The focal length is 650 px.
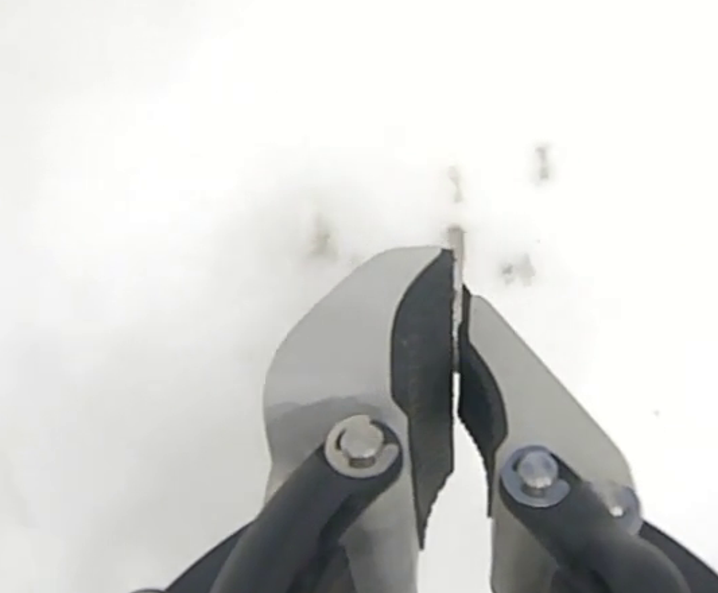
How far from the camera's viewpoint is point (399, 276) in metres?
0.117

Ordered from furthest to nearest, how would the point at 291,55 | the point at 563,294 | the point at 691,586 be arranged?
the point at 563,294 → the point at 291,55 → the point at 691,586

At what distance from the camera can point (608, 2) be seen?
0.148 metres

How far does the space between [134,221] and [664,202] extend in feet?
0.429

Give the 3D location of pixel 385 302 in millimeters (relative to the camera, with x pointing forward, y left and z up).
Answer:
(110, -5, -1)

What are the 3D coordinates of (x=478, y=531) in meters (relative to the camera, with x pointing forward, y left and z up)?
(0.175, -0.033, -0.065)

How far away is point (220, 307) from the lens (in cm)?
14.4

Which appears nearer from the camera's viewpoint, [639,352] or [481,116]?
[481,116]

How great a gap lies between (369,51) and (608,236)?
0.077 m

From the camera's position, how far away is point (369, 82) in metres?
0.140

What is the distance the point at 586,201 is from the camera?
16.0 cm

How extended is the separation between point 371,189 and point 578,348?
0.072 meters

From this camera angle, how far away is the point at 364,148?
143 millimetres

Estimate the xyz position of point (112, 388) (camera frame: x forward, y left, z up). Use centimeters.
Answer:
(14.3, 5.1, -1.9)

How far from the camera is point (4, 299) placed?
0.440 ft

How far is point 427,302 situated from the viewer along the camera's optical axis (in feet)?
0.377

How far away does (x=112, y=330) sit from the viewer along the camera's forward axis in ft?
0.459

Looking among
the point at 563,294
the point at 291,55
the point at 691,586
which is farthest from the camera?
the point at 563,294

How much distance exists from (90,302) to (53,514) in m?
0.047

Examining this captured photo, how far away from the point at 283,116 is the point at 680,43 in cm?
10.4

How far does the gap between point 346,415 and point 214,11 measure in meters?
0.083

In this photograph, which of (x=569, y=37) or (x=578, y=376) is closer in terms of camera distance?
(x=569, y=37)
